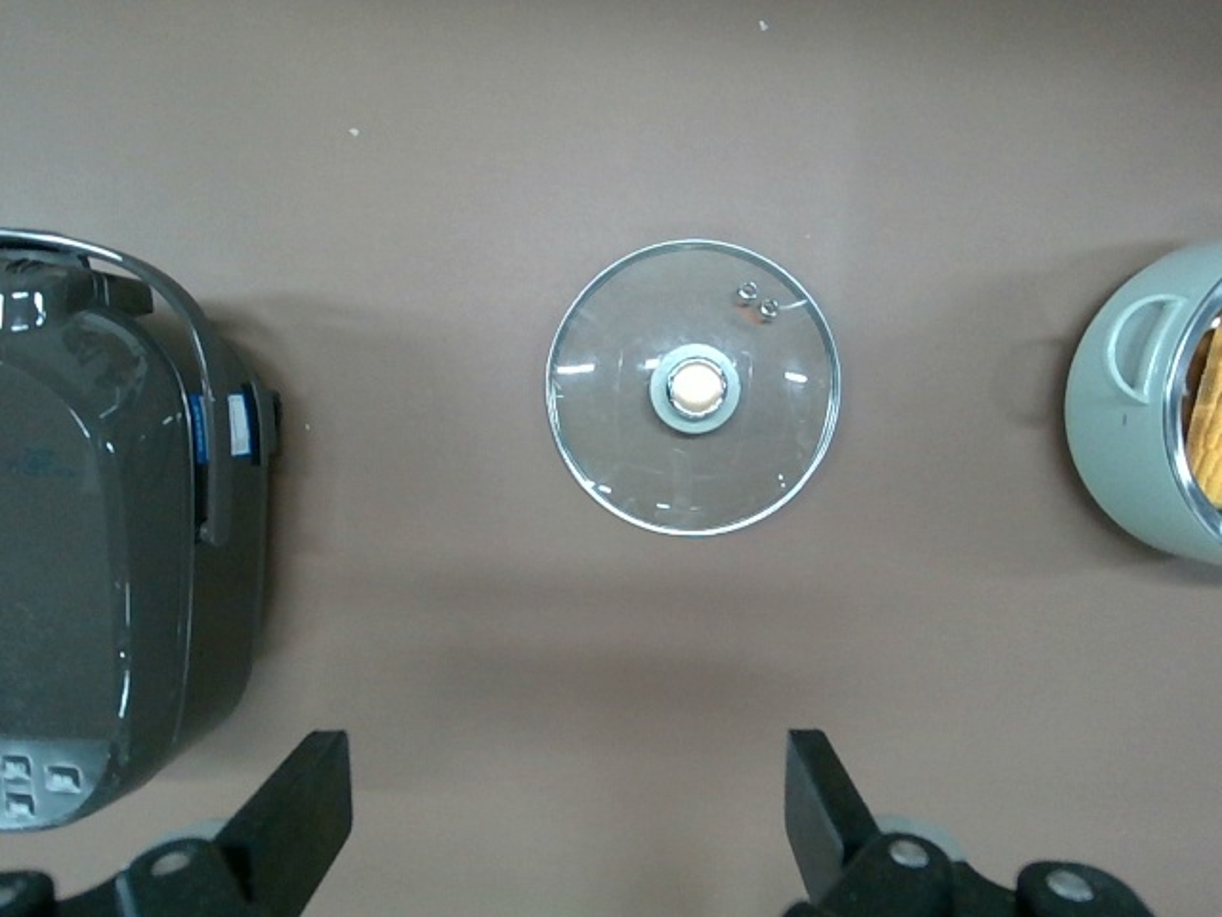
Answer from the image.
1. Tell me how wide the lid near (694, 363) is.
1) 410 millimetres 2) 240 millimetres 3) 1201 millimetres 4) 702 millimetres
2
